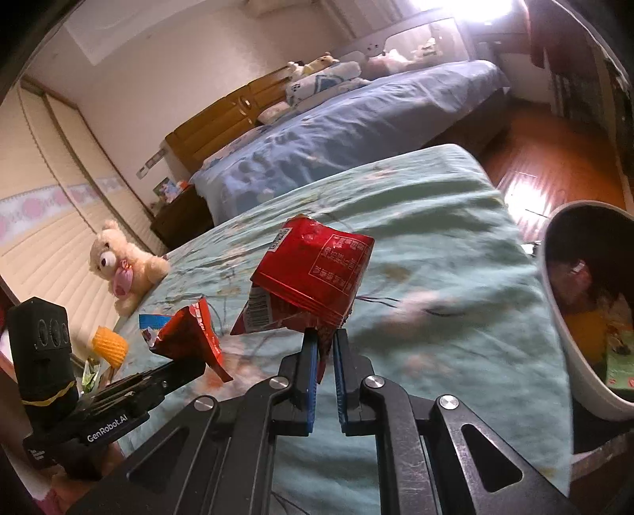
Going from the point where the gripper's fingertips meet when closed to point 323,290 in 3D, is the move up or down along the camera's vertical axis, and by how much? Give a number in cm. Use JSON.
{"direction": "up", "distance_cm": 2.9}

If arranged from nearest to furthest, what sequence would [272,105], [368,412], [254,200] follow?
[368,412] → [254,200] → [272,105]

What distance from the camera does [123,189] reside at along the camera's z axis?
165.8cm

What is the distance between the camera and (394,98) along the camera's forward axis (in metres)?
0.601

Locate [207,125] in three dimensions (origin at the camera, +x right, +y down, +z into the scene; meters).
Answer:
(-1.134, -1.462, 1.913)

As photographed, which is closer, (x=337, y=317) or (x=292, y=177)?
(x=337, y=317)

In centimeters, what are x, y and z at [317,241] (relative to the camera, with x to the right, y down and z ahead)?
(-0.2, -1.5, 11.6)

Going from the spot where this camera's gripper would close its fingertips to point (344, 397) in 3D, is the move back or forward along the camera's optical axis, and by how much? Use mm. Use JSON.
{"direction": "back", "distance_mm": 56}

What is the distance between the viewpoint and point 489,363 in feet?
0.341

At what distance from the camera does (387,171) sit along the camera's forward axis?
297 millimetres

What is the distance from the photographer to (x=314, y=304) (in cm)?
10.7

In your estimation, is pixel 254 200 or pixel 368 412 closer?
pixel 368 412

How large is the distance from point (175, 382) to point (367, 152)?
0.643 metres

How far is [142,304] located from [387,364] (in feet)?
1.845

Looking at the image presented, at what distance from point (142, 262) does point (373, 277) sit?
0.547m

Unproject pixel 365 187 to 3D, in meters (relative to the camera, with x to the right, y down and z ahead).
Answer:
(0.055, -0.108, 0.292)

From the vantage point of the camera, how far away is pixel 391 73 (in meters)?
1.495

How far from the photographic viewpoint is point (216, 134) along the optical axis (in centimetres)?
198.9

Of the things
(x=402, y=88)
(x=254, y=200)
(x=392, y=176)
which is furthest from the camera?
(x=402, y=88)

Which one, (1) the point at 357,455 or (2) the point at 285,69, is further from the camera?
(2) the point at 285,69

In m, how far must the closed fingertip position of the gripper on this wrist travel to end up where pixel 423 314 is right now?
0.064

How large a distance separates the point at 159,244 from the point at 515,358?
233.6 centimetres

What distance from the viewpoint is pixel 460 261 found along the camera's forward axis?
0.157 meters

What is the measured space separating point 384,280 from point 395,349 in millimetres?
58

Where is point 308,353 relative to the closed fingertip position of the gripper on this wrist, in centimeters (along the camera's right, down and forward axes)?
(-0.6, -0.3, -3.2)

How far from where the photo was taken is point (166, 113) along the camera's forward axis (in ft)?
5.703

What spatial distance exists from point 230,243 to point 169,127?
2462 millimetres
